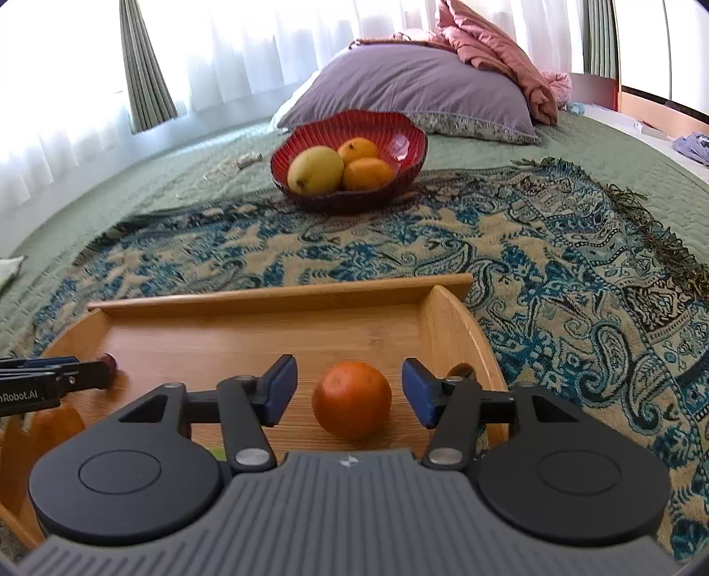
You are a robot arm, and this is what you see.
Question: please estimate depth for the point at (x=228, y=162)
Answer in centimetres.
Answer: 76.3 cm.

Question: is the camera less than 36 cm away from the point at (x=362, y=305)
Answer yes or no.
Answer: Yes.

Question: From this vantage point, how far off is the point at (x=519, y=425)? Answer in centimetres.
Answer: 6.5 cm.

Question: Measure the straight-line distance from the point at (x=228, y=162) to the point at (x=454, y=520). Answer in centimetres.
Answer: 86.6 cm.

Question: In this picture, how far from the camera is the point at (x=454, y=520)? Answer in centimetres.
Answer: 3.9 cm.

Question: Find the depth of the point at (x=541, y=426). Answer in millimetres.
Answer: 61 mm.

